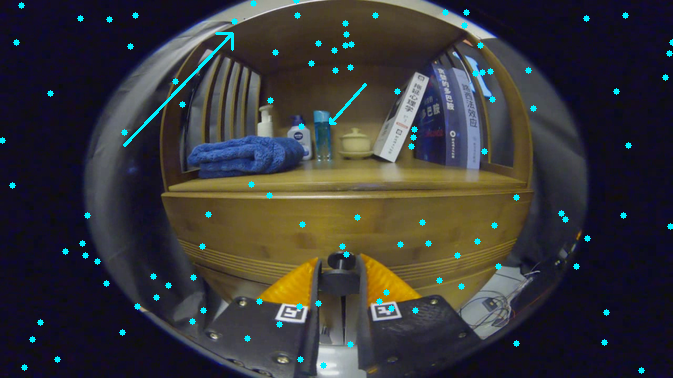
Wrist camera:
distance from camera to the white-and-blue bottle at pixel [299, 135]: 0.403 m
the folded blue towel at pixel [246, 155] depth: 0.202 m
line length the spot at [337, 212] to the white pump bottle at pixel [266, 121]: 0.395 m
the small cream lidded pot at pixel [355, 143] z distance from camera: 0.367 m
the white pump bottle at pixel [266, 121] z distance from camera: 0.389 m
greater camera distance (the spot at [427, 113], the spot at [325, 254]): the spot at [427, 113]
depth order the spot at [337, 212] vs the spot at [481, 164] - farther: the spot at [481, 164]
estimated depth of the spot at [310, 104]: 0.443 m
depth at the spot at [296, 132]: 0.400 m
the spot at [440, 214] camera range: 0.147 m
